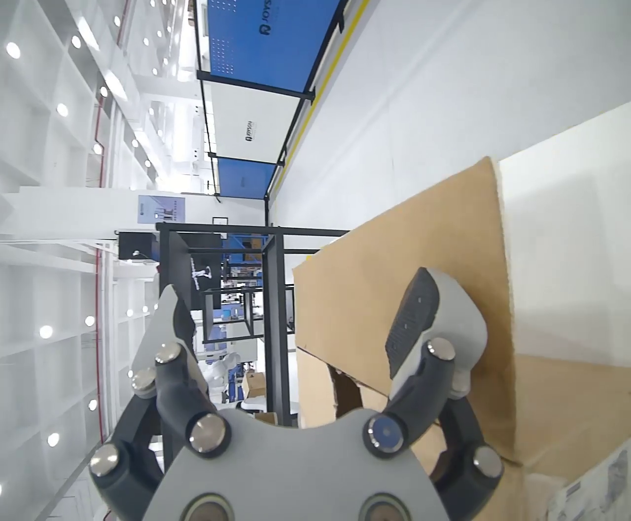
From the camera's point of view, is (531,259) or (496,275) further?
(531,259)

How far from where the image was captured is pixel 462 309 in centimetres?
7.7

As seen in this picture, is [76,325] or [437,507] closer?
[437,507]

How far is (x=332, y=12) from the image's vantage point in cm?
168.3

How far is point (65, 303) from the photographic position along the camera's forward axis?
3.856 m

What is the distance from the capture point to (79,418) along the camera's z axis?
12.793 feet

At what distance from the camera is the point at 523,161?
203 mm

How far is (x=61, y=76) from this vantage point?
132.37 inches

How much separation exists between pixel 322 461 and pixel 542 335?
0.251 m

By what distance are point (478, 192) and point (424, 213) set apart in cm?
2.8

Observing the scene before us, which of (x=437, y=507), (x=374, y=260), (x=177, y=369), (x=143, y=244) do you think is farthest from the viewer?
(x=143, y=244)

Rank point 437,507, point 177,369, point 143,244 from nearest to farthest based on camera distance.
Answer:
point 437,507 < point 177,369 < point 143,244

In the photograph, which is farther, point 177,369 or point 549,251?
point 549,251

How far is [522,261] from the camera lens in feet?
0.691

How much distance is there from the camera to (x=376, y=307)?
15.2cm

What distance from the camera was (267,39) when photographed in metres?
1.843

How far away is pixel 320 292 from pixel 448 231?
0.533ft

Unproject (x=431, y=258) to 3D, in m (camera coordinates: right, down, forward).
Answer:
(0.058, 0.000, 0.111)

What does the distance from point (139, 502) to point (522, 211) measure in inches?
11.89

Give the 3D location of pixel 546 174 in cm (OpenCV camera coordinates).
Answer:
(20.3, -7.3, 18.6)

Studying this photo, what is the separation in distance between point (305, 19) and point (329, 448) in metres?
2.556

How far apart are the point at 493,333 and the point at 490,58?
1.194m

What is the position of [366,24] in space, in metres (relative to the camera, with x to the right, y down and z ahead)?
(0.411, -1.670, 1.553)
